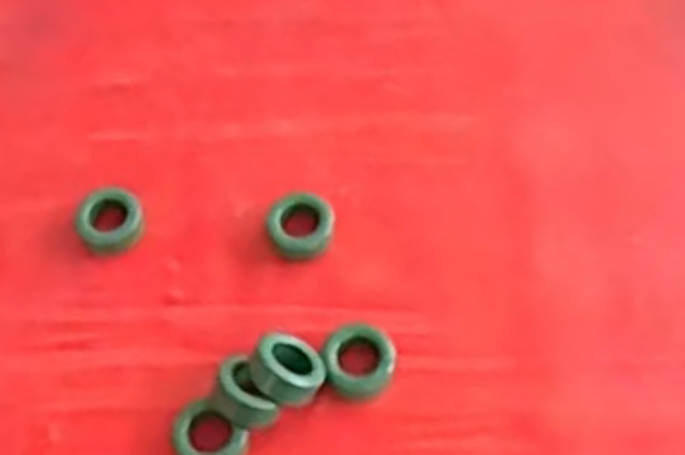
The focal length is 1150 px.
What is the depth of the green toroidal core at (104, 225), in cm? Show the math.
Edge pixels: (73, 221), (144, 221)
Physical span: about 3.3 cm
Span in pixels = 144 - 73 = 71 px
Distance from the camera = focal length * physical span / span in pixels = 1150 * 3.3 / 71 = 53.5 cm
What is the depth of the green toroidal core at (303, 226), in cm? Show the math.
Edge pixels: (264, 226), (334, 226)
Physical span: about 3.2 cm
Span in pixels = 334 - 264 = 70 px
Distance from the camera = focal length * physical span / span in pixels = 1150 * 3.2 / 70 = 52.6 cm
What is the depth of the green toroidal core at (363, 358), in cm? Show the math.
Edge pixels: (357, 323), (357, 402)
Physical span: about 3.4 cm
Span in pixels = 402 - 323 = 79 px
Distance from the camera = focal length * physical span / span in pixels = 1150 * 3.4 / 79 = 49.5 cm
